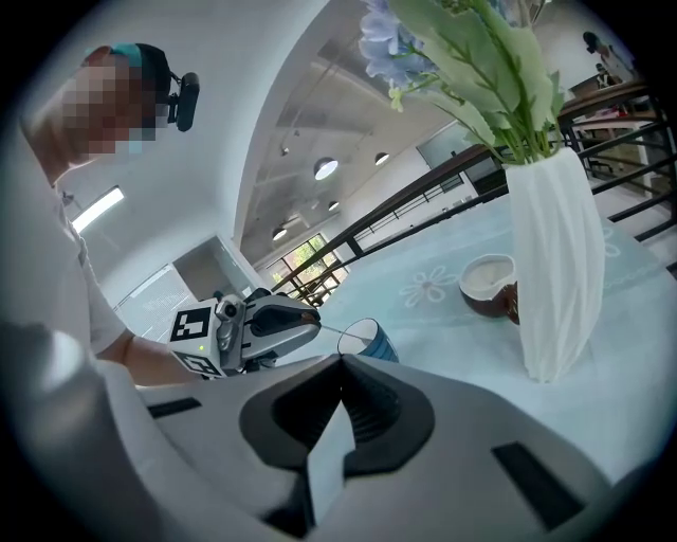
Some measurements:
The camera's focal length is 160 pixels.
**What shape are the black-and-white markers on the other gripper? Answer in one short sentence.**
The markers are square.

**What's the depth of point [380, 224] in this frame? Answer in cm. Tell me briefly.**
It's about 569cm away.

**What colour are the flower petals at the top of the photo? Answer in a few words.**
Light bluish purple

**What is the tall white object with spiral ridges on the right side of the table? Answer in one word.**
Vase

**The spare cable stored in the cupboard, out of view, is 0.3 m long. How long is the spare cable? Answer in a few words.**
0.3 m

**Say the depth of the cup at [376, 341]. Answer in cm. Tell me briefly.**
Depth: 21cm.

